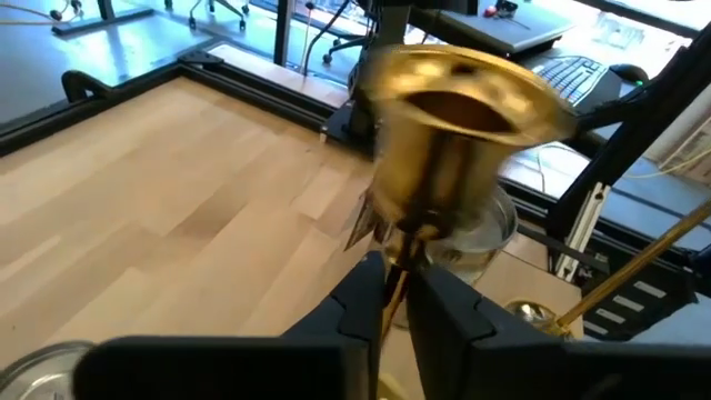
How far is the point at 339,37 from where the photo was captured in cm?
305.4

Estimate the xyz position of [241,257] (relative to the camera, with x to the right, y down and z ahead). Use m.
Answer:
(-0.138, 0.063, 0.423)

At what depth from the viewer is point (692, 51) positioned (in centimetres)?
39.9

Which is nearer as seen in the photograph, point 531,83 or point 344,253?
point 531,83

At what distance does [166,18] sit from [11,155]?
3.02m

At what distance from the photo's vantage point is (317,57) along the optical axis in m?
2.84

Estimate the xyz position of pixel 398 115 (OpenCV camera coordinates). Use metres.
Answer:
(0.008, -0.018, 0.075)

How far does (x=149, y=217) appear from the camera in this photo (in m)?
0.43

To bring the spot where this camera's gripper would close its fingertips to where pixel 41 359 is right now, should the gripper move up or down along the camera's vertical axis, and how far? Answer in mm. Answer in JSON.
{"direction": "down", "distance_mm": 83}

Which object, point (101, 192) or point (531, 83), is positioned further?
point (101, 192)

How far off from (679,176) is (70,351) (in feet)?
13.43

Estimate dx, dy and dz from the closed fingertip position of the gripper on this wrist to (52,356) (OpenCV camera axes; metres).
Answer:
(-0.213, 0.082, 0.126)

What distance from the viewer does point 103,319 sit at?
338 millimetres

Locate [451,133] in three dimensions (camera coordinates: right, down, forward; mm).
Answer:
(18, -14, 70)

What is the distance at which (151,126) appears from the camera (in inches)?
21.80

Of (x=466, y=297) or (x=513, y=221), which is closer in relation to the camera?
(x=466, y=297)

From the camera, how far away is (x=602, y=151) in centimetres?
49.8

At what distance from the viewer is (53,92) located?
6.211 ft

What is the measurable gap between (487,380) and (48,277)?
1.472 ft

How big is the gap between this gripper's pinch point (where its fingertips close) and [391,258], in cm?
1.8

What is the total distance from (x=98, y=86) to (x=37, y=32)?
100.32 inches

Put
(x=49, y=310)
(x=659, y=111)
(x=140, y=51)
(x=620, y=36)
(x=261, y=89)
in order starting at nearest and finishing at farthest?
1. (x=49, y=310)
2. (x=659, y=111)
3. (x=261, y=89)
4. (x=140, y=51)
5. (x=620, y=36)

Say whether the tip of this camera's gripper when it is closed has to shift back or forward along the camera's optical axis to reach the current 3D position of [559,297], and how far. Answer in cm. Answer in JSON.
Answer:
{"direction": "forward", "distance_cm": 18.4}

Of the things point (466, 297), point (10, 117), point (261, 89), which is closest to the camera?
point (466, 297)

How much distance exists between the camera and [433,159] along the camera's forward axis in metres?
0.07

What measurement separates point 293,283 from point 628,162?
47.4 cm

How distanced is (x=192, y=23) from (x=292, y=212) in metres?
3.06
